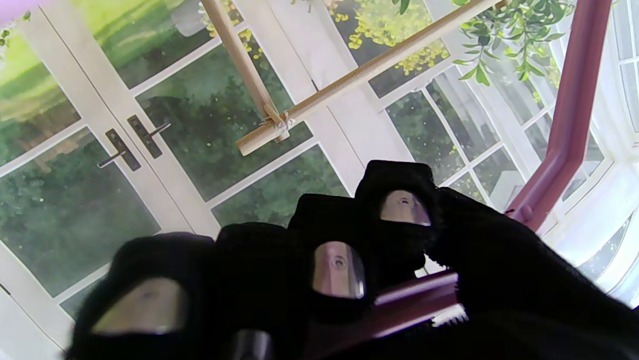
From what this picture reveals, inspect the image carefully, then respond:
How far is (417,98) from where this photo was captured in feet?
1.746

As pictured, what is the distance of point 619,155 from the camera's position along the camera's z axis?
0.631 meters

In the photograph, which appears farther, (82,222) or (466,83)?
(466,83)

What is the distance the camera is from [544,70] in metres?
0.590

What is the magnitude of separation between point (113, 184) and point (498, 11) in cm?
76.9

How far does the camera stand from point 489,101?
0.564 meters

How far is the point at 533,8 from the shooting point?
0.572 metres

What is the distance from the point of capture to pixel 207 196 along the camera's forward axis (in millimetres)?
474

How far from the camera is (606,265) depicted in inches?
24.34

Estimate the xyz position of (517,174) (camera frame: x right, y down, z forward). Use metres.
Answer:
(0.386, -0.010, 0.570)

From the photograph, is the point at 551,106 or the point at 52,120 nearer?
the point at 52,120

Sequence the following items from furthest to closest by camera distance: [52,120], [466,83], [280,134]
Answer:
[466,83] → [52,120] → [280,134]

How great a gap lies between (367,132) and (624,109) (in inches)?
23.09

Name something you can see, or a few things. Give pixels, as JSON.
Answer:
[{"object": "bar", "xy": [415, 298]}]

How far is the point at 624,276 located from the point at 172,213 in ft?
3.092

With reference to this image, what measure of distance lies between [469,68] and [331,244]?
0.605 metres

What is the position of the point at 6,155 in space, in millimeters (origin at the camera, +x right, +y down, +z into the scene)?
(-481, -37, 415)

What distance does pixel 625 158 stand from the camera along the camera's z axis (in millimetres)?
635
